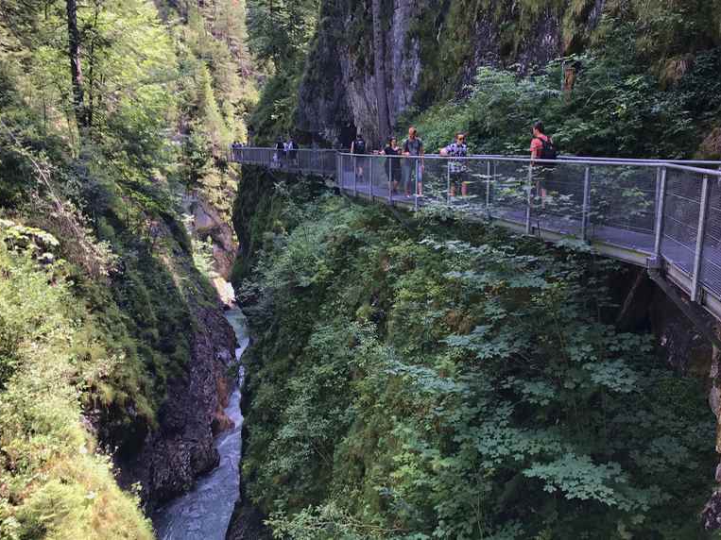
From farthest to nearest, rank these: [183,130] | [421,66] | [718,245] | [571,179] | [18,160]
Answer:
[183,130] > [421,66] > [18,160] > [571,179] > [718,245]

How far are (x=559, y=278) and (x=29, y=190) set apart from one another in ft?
42.3

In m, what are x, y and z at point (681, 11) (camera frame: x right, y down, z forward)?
(5.26, -4.23, 7.94)

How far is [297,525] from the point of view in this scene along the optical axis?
7.09 metres

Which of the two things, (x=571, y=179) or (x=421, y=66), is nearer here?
(x=571, y=179)

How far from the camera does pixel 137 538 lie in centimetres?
1000

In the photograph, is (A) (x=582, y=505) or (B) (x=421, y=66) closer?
(A) (x=582, y=505)

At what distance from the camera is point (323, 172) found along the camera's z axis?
19.7 meters

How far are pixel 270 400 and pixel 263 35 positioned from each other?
29.8 meters

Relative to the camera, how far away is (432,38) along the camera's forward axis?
1803 centimetres

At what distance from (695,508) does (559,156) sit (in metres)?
5.04

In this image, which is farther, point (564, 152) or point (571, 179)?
point (564, 152)

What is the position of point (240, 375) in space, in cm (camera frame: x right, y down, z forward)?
(-475, 417, 1928)

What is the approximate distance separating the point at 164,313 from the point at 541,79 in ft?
45.6

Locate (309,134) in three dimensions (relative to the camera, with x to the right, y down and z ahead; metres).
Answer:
(-2.98, -7.90, 28.40)

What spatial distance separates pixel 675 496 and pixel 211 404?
16.9 m

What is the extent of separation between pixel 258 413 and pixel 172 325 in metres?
5.82

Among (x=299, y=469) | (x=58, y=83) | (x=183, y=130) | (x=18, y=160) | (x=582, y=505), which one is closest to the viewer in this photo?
(x=582, y=505)

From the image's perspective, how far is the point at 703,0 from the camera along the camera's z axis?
7.76m

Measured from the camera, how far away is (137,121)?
17.7 metres

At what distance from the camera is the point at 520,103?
10345mm

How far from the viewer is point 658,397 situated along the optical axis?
5108 millimetres

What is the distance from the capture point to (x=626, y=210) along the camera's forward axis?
546 centimetres
